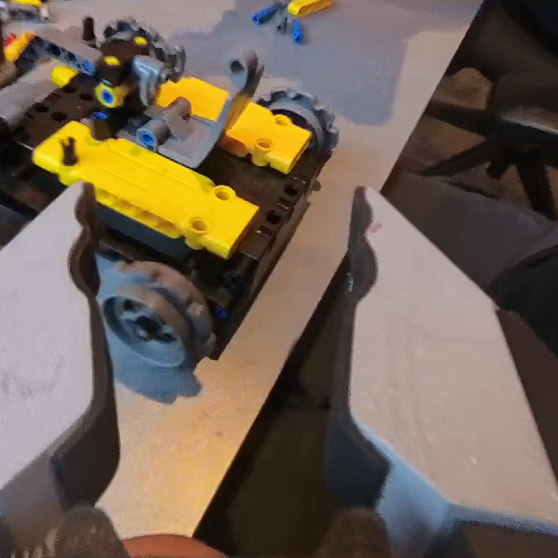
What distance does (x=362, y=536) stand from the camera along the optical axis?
6.2cm

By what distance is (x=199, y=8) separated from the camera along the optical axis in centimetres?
31.5

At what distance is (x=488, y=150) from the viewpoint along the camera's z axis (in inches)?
46.01

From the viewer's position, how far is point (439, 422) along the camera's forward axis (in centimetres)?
7.6

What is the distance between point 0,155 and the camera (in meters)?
0.172

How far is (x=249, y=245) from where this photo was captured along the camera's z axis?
0.168 meters

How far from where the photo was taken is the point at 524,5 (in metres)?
0.913

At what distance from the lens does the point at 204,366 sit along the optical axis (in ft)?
0.578
